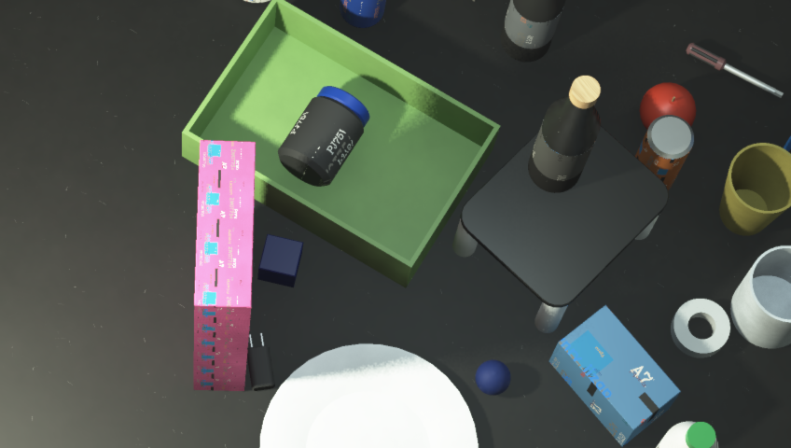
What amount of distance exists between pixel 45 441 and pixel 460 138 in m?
0.593

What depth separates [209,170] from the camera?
2525 mm

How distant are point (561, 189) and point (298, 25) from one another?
14.66 inches

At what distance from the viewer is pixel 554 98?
9.594 ft

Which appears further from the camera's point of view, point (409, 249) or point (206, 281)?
point (409, 249)

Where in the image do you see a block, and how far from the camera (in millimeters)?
(280, 260), 2787 millimeters

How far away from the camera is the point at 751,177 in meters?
2.875

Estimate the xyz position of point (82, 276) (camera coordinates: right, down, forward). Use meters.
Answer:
(-0.353, 0.059, 2.807)

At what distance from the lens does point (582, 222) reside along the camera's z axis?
9.049 feet

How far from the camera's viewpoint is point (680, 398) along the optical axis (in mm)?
2816

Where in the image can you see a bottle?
[566,137]

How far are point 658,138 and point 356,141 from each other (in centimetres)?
34.4

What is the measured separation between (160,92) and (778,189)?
72.1cm

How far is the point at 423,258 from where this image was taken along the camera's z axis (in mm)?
2837

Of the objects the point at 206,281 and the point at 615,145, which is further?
the point at 615,145

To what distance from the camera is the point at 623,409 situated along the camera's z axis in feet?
8.942

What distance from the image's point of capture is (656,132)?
2775mm

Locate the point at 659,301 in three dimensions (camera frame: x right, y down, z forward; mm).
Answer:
(303, 88, 2852)

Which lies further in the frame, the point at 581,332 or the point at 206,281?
the point at 581,332
